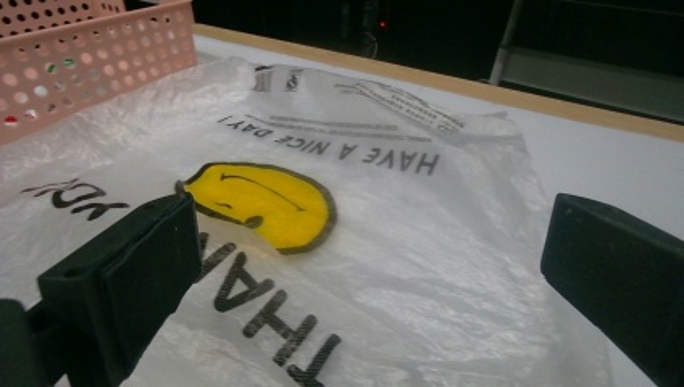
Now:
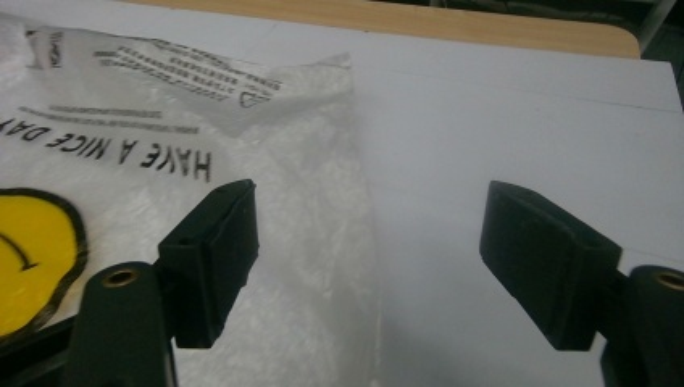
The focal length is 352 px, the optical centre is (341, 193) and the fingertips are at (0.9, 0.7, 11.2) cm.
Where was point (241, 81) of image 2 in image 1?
[439, 117]
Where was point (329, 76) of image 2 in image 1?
[499, 124]
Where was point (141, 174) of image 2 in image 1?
[361, 167]
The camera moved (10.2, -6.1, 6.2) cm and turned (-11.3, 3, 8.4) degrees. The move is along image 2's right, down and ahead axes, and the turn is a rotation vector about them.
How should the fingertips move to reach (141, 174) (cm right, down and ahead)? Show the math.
Match in image 1: (361, 167)
Lens distortion: small
Corrected for the turn = (361, 167) rotated by (11.3, -3, -8.4) degrees = (334, 94)
Disparity in x = 334 - 141 = 193 px
Pixels from centre = 334 - 341 = -7 px
Depth = (focal length * move right - pixels from centre * move ahead) / disparity = (352 * 10.2 - (-7) * 6.2) / 193 = (3590.4 - (-43.4)) / 193 = 3633.8 / 193 = 18.8 cm
Right of the camera = (x - centre x) * depth / focal length = (141 - 341) * 18.8 / 352 = -10.7 cm
Down from the camera = (y - centre y) * depth / focal length = (174 - 193) * 18.8 / 352 = -1.0 cm
Offset = (right, down, depth) - fingertips = (-10.7, -1.0, 18.8) - (0.9, 0.7, 11.2) = (-11.6, -1.7, 7.6) cm
Is that point where the fingertips would close? no
